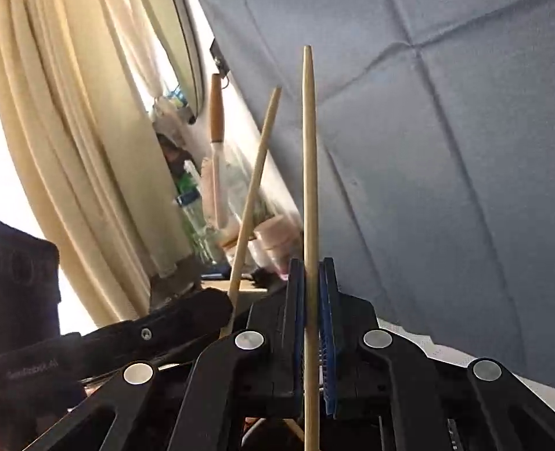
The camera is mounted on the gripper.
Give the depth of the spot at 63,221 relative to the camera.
approximately 972 mm
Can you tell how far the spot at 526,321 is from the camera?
approximately 227 mm
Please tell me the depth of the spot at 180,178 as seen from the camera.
approximately 1173 mm
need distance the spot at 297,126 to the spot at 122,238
approximately 806 mm
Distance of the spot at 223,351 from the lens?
approximately 80 mm
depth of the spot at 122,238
approximately 1028 mm
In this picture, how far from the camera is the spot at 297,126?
approximately 418 mm
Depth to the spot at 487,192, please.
approximately 205 mm
